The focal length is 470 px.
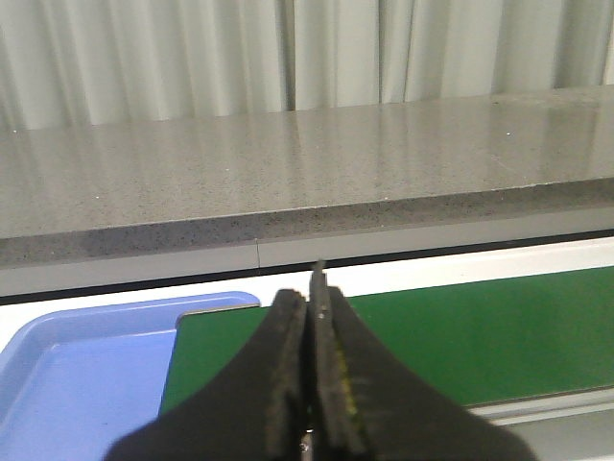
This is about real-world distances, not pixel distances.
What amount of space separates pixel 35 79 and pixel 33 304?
0.597m

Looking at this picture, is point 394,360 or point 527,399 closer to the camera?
point 394,360

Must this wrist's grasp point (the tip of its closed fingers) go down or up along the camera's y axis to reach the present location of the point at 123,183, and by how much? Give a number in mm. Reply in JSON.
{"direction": "up", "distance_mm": 73}

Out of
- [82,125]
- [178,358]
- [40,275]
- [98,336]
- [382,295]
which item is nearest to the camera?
[178,358]

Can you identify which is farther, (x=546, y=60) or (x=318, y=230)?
(x=546, y=60)

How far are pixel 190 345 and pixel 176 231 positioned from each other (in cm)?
20.8

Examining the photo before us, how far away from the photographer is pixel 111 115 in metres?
1.029

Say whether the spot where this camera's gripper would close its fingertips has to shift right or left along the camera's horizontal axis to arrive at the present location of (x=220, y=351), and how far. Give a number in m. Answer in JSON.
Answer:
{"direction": "left", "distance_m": 0.071}

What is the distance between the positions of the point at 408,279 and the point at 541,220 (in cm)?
20.6

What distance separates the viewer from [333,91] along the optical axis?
1.058 metres

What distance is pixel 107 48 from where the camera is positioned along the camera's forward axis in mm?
972

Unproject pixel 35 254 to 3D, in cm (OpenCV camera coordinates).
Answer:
(-31.8, 5.0, 55.9)

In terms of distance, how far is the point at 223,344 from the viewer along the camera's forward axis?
396 millimetres

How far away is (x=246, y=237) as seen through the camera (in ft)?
1.945

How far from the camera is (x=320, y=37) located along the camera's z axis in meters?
1.012

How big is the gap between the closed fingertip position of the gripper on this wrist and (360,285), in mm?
477

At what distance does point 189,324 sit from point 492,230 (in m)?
0.422

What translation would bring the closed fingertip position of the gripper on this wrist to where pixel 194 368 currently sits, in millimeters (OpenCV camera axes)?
(-88, 90, 256)

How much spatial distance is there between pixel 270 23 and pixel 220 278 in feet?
1.988

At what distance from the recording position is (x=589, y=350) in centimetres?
37.4

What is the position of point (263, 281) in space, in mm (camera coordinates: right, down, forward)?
(-56, 90, 601)

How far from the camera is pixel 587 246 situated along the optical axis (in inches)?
26.06

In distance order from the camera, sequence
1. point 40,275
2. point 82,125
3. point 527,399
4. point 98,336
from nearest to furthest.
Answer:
point 527,399 → point 98,336 → point 40,275 → point 82,125

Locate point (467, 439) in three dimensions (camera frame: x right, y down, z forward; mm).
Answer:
(18, 26, 55)

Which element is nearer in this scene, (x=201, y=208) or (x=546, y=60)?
(x=201, y=208)

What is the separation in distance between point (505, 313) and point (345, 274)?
0.752 ft

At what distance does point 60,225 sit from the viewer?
0.568 metres
